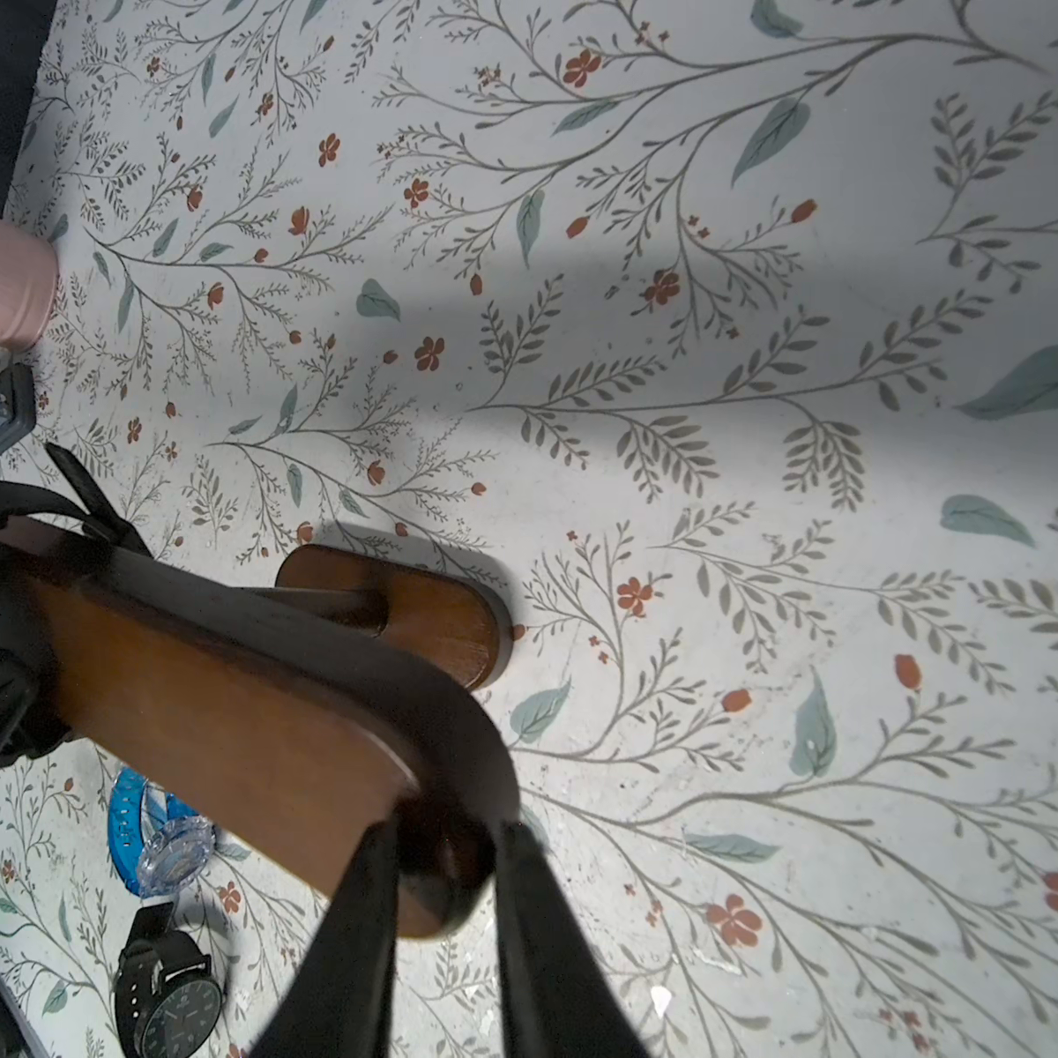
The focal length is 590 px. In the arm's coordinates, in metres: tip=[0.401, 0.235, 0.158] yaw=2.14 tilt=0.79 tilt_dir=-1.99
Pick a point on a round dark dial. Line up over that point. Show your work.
Round dark dial: at (180, 1023)
Where the gripper would land: (454, 857)
Offset right in the image ≈ -0.230 m
Offset up in the image ≈ -0.150 m
Image right, in the arm's axes = (cos(yaw), sin(yaw)) = (cos(2.14), sin(2.14)) = (-0.539, 0.842)
Image up, in the arm's axes = (-sin(yaw), cos(yaw)) = (-0.842, -0.539)
Move = offset right · image right + offset up · image up = -0.230 · (-0.539, 0.842) + (-0.150) · (-0.842, -0.539) = (0.250, -0.113) m
New position = tip + move = (0.401, 0.235) + (0.250, -0.113) = (0.651, 0.122) m
Distance to move = √(0.250² + (-0.113)²) = 0.274 m
Lined up before the move (within 0.02 m)? 0.274 ≥ 0.02, so no
